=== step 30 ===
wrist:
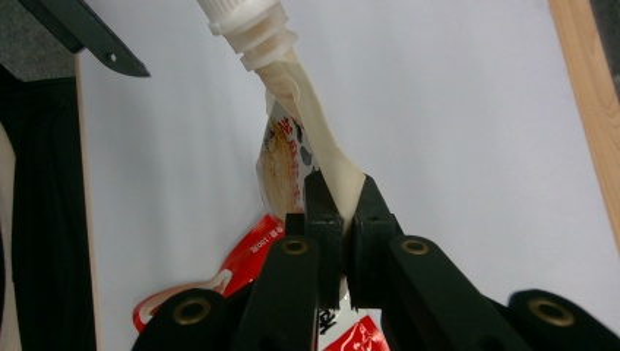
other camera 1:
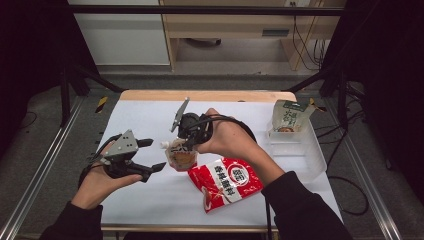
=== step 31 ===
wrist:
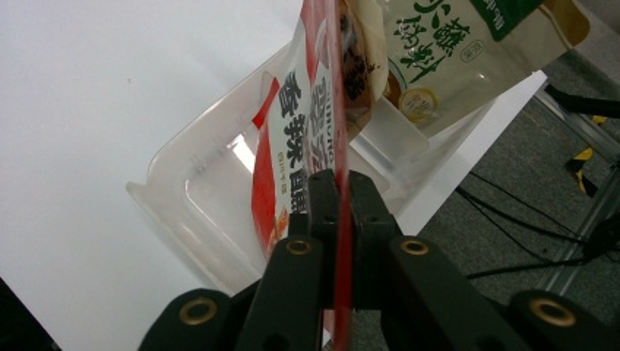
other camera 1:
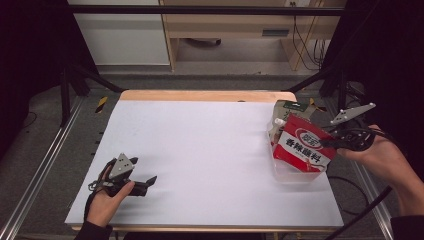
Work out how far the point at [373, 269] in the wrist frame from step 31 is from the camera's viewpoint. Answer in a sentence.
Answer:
It's about 3.0 inches away.
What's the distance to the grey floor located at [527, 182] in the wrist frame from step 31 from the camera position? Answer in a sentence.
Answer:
The depth is 40.9 inches.
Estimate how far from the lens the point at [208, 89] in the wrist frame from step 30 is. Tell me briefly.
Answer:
11.4 inches from the camera.
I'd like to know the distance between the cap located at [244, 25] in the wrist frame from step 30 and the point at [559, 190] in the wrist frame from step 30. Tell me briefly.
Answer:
Best guess: 15.0 inches.
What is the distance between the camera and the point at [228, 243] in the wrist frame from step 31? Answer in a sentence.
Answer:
The camera is 10.2 inches from the point at [228, 243] in the wrist frame from step 31.
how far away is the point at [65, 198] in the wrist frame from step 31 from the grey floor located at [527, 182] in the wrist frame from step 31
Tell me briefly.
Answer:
47.5 inches
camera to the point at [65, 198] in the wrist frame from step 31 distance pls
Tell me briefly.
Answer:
Roughly 9.8 inches from the viewpoint.
